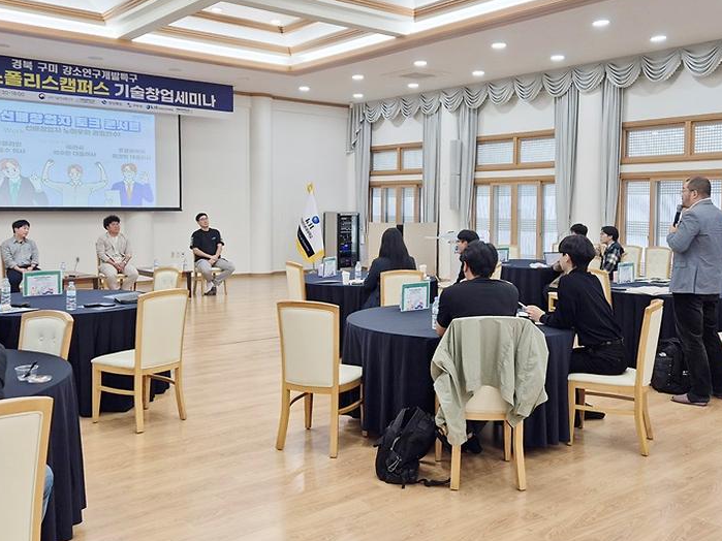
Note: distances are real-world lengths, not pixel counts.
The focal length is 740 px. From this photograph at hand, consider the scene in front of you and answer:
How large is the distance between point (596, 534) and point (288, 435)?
2.09m

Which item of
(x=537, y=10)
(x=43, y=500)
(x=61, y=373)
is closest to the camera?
(x=43, y=500)

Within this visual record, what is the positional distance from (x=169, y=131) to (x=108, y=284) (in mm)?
3887

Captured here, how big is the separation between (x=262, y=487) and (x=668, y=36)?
8.01 meters

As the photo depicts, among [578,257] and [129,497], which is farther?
[578,257]

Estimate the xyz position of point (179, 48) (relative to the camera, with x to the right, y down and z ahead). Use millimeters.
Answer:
(-2612, -3200, 10690)

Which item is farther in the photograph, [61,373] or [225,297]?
[225,297]

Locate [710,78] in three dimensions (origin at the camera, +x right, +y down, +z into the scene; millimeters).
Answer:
(4607, -2528, 9683)

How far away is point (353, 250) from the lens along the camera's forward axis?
610 inches

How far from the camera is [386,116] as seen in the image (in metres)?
14.7

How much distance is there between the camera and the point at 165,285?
6552 millimetres

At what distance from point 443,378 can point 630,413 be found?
1354 mm

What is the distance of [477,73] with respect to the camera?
38.9ft

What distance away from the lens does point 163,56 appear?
1066cm

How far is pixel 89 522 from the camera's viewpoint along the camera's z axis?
3.38 meters

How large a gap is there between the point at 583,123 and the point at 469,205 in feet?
8.68

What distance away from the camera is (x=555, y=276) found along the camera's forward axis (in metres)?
8.97

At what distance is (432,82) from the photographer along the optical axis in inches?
499

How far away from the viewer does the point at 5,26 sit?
9151 mm

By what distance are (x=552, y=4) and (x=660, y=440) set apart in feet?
16.7

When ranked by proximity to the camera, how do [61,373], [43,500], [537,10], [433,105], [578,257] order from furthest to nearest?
[433,105]
[537,10]
[578,257]
[61,373]
[43,500]

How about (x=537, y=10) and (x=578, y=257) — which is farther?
(x=537, y=10)

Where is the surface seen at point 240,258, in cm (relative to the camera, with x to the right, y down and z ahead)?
(-236, -23, 1450)
